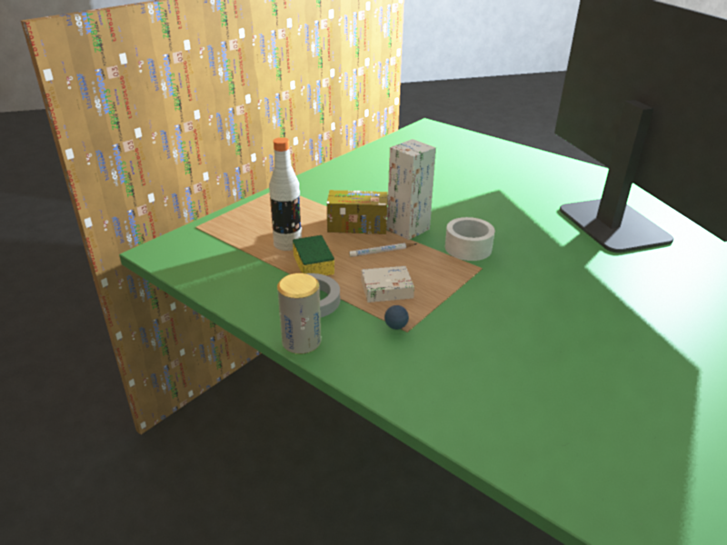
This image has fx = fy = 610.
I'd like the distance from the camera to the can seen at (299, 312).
About 3.1 ft
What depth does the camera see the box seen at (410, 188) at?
About 4.1 ft
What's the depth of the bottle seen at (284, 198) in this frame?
About 4.0 ft
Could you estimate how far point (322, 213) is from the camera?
About 4.6 ft
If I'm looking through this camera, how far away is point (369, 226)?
About 4.4 ft
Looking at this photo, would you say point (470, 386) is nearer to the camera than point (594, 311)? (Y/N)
Y
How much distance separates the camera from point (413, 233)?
About 4.3 ft
